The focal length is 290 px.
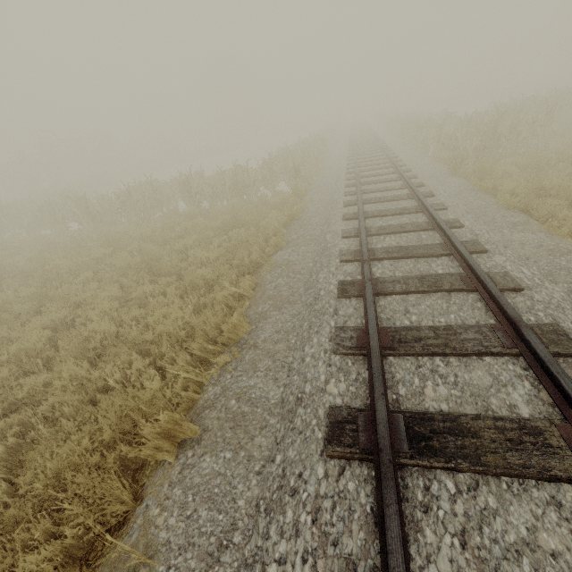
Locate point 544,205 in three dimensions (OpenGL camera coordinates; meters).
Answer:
(6.71, 2.10, -7.42)

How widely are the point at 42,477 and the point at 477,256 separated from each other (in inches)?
257

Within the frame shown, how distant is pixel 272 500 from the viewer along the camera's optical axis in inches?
91.3

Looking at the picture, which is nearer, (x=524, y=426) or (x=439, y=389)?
(x=524, y=426)

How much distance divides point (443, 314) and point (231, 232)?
6682mm

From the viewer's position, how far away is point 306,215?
905 cm

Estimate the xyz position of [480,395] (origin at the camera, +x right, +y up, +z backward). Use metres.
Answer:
(1.84, -1.04, -2.71)

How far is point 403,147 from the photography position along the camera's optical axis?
57.9ft

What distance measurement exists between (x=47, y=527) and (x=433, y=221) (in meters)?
7.51

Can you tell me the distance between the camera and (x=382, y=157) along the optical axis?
14414 millimetres

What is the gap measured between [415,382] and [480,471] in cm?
90

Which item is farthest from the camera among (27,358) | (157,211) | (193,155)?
(193,155)

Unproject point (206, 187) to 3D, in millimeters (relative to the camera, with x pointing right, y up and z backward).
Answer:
(-3926, 4902, -14195)

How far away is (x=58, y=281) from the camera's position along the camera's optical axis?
25.8 feet

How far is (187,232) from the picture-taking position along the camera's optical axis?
10445 mm

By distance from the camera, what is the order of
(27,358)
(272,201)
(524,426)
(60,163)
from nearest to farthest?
1. (524,426)
2. (27,358)
3. (272,201)
4. (60,163)

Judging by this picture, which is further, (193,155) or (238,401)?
(193,155)

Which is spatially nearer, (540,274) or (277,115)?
(540,274)

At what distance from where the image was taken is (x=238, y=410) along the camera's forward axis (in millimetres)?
3213

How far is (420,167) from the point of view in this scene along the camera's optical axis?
12.0m

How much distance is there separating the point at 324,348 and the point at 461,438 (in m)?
1.65
